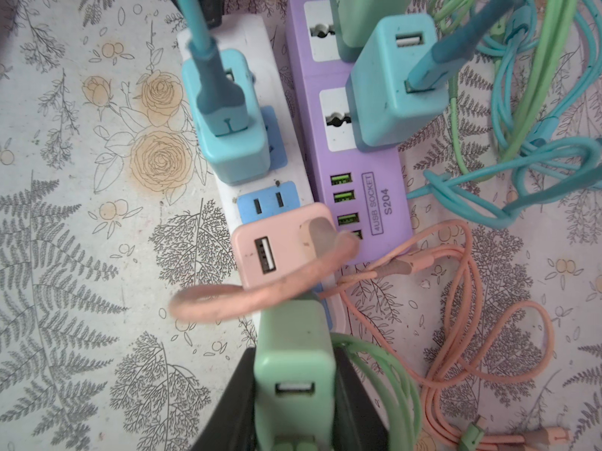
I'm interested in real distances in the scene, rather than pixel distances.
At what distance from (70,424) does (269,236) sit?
171 mm

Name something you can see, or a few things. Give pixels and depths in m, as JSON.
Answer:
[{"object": "pink charger", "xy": [274, 246], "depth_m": 0.113}, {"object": "green plug", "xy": [292, 343], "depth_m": 0.081}]

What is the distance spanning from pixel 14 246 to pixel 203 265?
0.370 feet

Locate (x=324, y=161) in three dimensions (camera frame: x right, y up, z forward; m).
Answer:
(0.013, 0.034, 0.143)

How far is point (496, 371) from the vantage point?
0.19m

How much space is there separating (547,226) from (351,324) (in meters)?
0.17

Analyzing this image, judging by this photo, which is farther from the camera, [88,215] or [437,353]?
[437,353]

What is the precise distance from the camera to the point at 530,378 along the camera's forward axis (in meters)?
0.19

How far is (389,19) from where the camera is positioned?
0.333ft

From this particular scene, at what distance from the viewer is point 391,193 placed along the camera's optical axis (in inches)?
5.83

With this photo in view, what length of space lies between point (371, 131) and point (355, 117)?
0.066 ft

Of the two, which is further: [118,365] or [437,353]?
[437,353]

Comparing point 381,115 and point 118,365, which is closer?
point 381,115

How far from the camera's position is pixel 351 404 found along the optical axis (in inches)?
2.68

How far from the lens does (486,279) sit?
0.19 metres

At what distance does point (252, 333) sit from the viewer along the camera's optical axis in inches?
6.56

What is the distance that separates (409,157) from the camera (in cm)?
18.3

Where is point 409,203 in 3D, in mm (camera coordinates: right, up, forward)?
(77, 15, 182)
